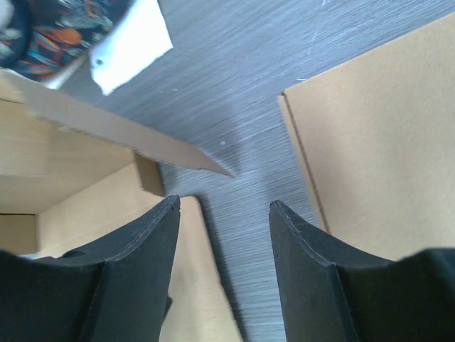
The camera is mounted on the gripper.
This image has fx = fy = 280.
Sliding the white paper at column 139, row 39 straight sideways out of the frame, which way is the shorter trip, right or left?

Left.

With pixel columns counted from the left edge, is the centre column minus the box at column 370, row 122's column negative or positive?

Negative.

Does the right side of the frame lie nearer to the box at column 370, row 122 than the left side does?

Yes.

